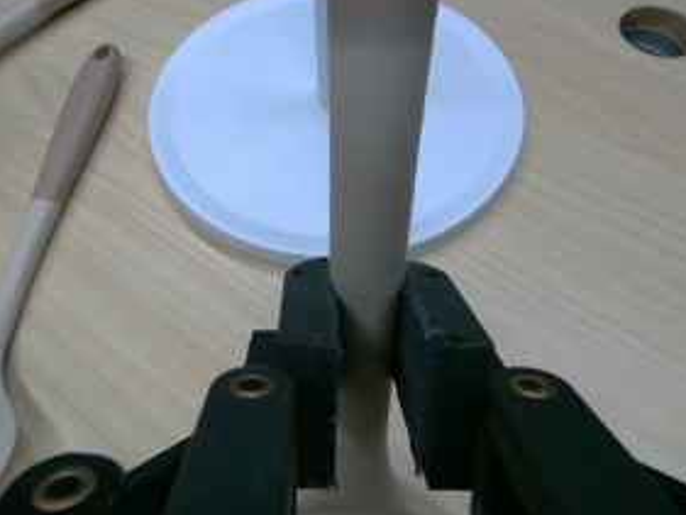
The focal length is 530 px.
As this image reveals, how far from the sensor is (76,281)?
253mm

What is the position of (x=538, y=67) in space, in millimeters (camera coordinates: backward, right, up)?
(-331, 118, 116)

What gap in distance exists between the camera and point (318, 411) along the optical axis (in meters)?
0.072

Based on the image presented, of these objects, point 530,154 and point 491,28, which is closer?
point 530,154

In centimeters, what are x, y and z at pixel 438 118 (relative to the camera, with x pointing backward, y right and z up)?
(-29.3, 5.1, 7.6)

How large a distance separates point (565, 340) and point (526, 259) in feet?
0.140

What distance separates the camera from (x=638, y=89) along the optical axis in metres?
0.323

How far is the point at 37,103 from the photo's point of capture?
12.27 inches

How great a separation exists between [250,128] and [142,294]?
0.107m

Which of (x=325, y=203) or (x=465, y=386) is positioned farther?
(x=325, y=203)

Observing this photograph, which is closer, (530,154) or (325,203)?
(325,203)

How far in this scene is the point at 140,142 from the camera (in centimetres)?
29.7

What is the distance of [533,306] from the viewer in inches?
9.86

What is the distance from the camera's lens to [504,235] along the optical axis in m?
0.269

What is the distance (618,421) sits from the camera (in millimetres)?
225

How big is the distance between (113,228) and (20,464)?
118 mm

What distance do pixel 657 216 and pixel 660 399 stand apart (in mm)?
97

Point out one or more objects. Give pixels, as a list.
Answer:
- solid spatula [374, 137]
